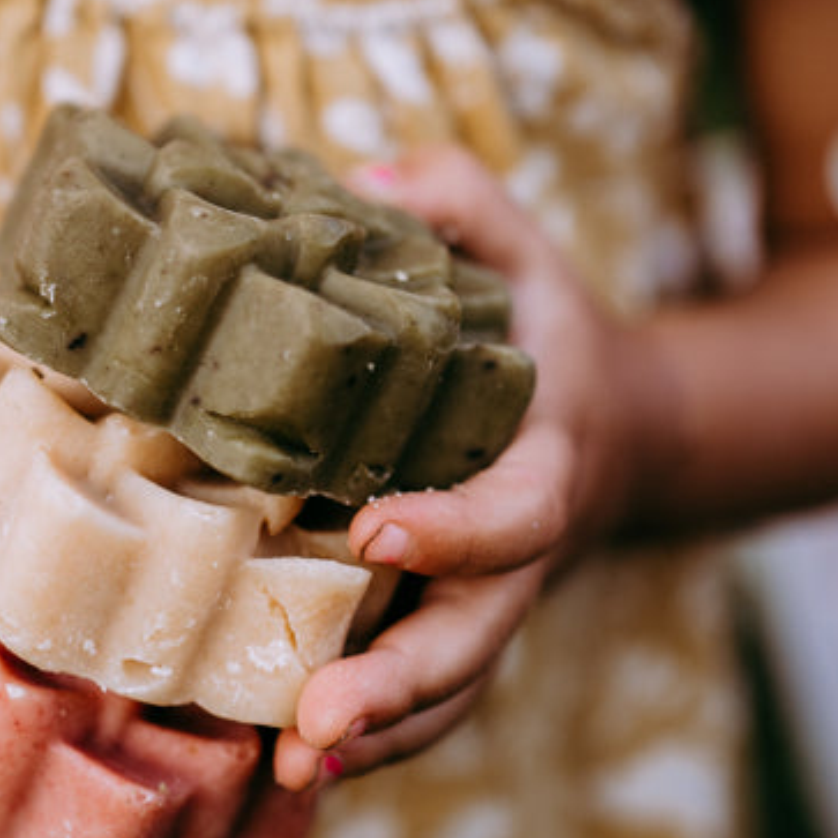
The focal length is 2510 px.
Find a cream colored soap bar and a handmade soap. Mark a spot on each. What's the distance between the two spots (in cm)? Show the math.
Cream colored soap bar: at (116, 545), depth ≈ 31.9 cm
Handmade soap: at (257, 310), depth ≈ 30.9 cm
Difference across the image ≈ 3.5 cm
Depth difference = 31.9 - 30.9 = 1.0 cm
Total distance = √(difference across the image² + depth difference²) = √(3.5² + 1.0²) = 3.6 cm
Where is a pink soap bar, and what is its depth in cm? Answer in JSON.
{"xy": [42, 762], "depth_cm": 33.1}
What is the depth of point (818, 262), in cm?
46.1
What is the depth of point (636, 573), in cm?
49.6
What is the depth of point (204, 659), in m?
0.330
